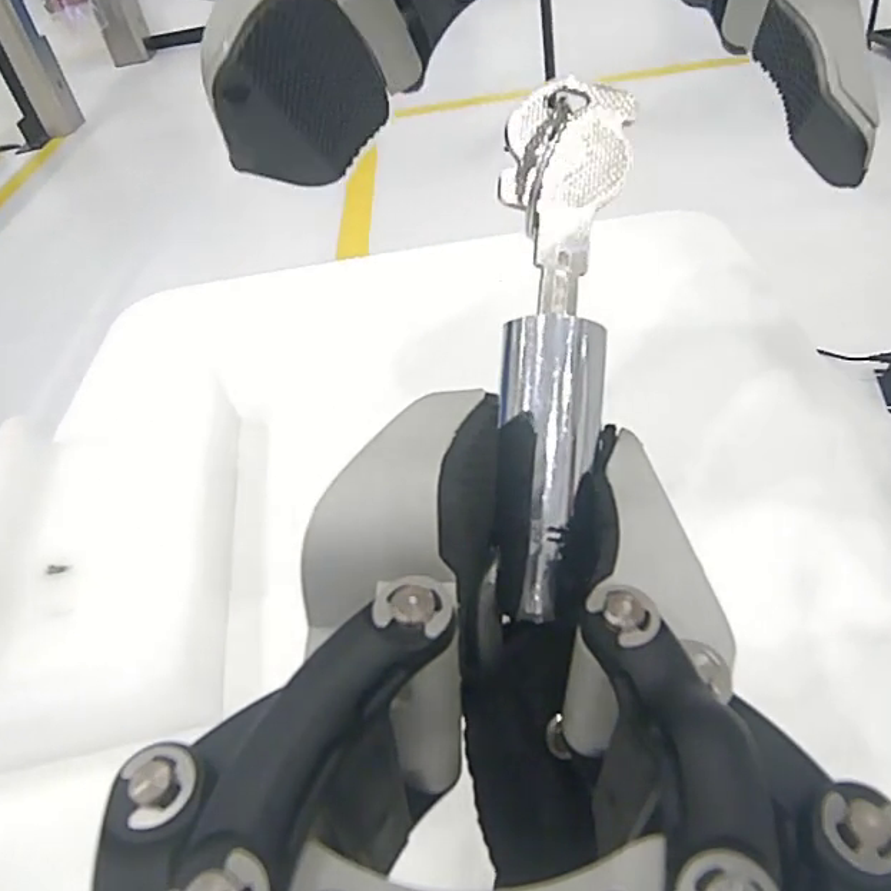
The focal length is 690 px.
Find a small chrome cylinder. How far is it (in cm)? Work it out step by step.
Position in the image: (549, 355)
Edge pixels: (538, 621), (556, 314)
Size in the image = √((556 - 538)² + (621 - 314)²) = 308 px
Actual size ≈ 5.0 cm
Distance = focal length · actual size / size in the image = 690 · 5.0 / 308 = 11.2 cm
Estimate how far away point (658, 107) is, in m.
2.558
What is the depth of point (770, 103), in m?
2.447
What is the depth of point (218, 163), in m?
2.748
